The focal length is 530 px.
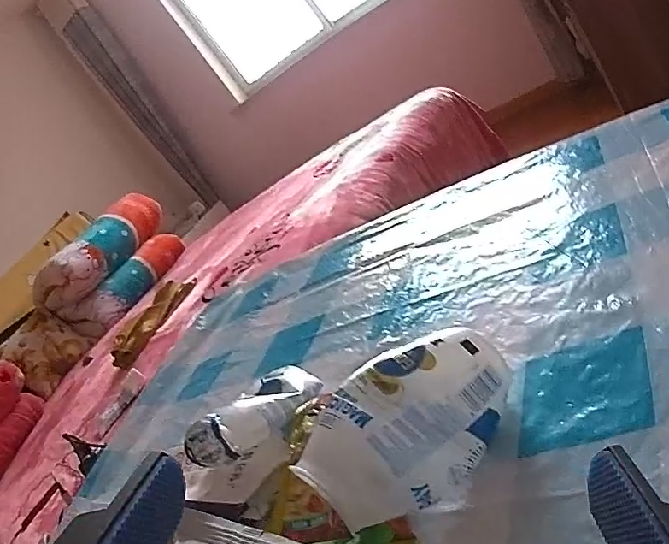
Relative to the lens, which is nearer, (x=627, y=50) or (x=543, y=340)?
(x=543, y=340)

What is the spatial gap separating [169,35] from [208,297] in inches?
95.60

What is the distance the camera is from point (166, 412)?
0.458 meters

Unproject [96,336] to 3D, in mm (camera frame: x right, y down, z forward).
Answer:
(-1044, 263, 2130)

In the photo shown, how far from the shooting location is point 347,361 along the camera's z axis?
33.2cm

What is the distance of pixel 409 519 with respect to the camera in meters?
0.195

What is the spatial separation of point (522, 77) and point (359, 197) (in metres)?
1.825

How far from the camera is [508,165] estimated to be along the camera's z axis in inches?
16.43

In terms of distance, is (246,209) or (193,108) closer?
(246,209)

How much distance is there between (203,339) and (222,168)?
2.940m

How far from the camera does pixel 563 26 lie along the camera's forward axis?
213.6 cm

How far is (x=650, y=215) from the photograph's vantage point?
0.248m

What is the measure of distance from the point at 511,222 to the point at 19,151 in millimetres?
3170

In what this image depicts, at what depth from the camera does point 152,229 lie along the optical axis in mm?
2480

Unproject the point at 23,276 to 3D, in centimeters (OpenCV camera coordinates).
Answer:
(-163.3, -0.4, 241.4)

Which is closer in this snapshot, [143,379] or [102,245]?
[143,379]

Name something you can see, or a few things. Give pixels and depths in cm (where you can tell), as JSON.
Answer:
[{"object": "pink cover", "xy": [302, 198]}, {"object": "white bottle", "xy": [413, 422], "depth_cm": 19.2}]

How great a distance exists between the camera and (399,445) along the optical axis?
7.34 inches
